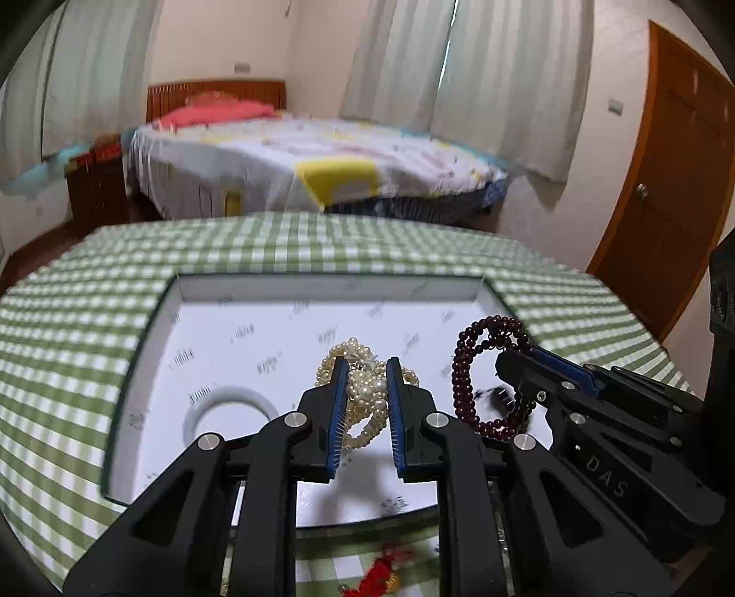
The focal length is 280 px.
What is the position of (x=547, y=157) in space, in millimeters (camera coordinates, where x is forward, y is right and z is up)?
(1170, 978, 752)

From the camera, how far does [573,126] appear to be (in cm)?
100.2

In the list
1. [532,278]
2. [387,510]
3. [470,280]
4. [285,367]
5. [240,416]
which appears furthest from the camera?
[532,278]

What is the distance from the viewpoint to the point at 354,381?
12.0 cm

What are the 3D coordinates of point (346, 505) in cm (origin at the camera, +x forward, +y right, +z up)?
(13.2, -1.2, -12.2)

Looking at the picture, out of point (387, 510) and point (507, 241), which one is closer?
point (387, 510)

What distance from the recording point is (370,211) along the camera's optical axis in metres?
0.625

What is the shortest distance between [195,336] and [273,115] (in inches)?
85.90

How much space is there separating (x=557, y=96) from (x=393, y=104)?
3.458ft

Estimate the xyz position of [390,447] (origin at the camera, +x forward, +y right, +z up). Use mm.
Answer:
(168, 15, -100)

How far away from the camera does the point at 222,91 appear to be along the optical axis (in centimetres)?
168.2

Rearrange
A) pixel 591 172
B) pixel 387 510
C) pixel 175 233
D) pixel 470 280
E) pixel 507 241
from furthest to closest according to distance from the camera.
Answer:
pixel 591 172 → pixel 507 241 → pixel 175 233 → pixel 470 280 → pixel 387 510

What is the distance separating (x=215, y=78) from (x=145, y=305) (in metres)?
2.534

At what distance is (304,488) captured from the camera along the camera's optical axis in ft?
0.448

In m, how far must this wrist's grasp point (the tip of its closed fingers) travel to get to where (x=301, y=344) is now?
0.112

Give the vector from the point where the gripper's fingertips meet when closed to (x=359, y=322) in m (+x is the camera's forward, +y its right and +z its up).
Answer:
(0.130, -0.007, 0.011)

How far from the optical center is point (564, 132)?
3.362ft

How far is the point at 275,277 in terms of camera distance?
0.250 metres

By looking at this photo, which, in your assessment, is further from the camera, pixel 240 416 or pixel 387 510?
pixel 240 416

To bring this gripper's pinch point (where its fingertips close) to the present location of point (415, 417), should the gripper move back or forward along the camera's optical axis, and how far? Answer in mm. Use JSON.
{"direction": "back", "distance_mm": 50}

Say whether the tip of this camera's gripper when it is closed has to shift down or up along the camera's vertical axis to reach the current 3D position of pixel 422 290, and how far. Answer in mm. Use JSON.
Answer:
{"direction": "up", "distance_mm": 41}

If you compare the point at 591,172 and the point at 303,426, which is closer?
the point at 303,426

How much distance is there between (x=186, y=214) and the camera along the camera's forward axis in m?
0.820

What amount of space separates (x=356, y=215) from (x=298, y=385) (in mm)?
473

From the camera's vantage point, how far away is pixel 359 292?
10.96 inches

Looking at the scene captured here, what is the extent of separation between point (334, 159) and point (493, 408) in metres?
0.538

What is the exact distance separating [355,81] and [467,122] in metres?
0.926
